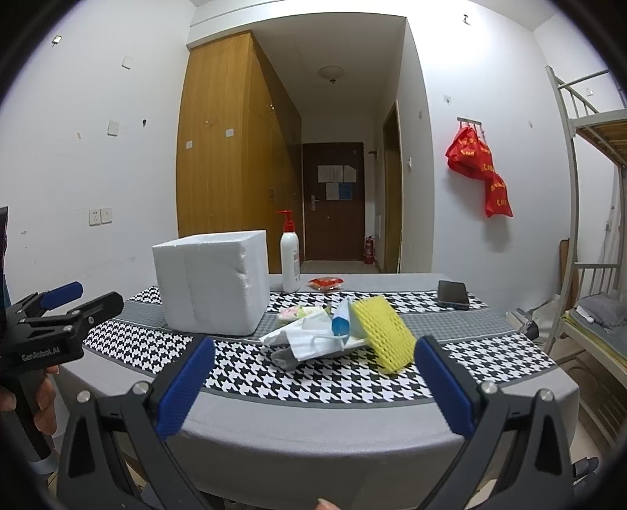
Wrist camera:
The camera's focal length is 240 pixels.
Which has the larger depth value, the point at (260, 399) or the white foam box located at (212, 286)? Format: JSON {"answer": "white foam box located at (212, 286)"}
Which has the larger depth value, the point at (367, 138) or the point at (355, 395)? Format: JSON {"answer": "point at (367, 138)"}
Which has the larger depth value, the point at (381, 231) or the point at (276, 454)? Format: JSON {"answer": "point at (381, 231)"}
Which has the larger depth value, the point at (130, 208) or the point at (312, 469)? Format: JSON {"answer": "point at (130, 208)"}
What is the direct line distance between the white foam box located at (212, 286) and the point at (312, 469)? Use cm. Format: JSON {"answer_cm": 30.2}
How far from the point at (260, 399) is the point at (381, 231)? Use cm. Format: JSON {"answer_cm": 323.2}
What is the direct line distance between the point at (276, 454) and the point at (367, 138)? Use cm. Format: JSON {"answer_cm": 428.2}
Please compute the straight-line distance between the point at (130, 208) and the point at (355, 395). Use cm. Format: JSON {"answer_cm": 158.3}
